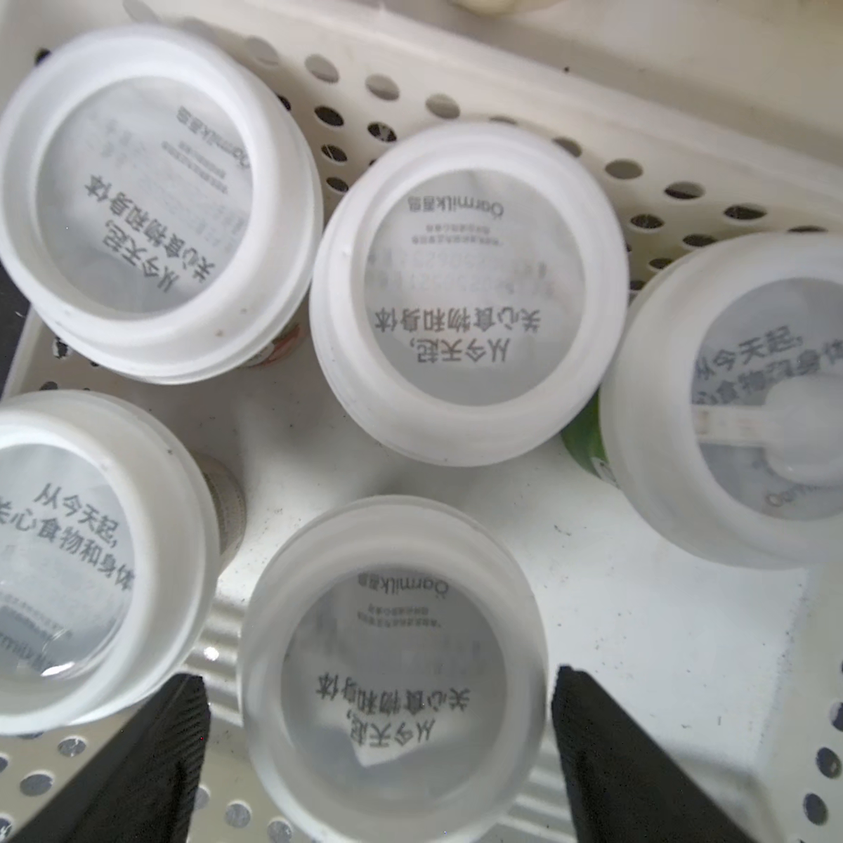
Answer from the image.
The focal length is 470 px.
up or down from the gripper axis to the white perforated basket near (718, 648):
down
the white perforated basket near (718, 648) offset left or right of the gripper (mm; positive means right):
125
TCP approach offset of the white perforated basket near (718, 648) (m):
0.062
